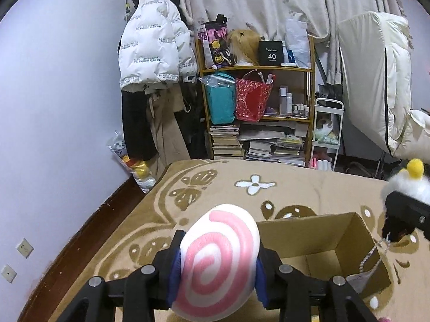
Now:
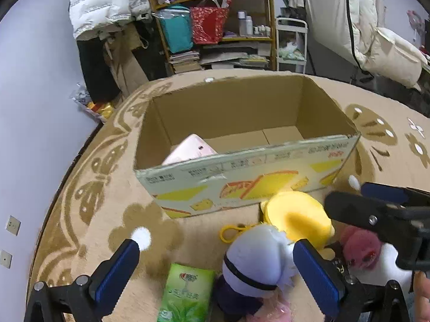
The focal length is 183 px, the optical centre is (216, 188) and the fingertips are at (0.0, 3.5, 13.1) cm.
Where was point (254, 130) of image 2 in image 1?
[298, 255]
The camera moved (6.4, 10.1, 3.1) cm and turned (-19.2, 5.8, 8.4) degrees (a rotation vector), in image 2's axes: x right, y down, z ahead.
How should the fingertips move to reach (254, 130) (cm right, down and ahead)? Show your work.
In image 1: (298, 255)
Lens distortion: too large to triangulate
Depth: about 31.3 cm
Right of the camera: about 6.8 cm
Down from the camera: about -10.4 cm
From the fingertips = (right, down, depth) - fingertips = (6.8, -10.4, 31.3) - (0.0, 3.5, 13.1) = (6.8, -13.9, 18.2) cm
Between the fingers? no
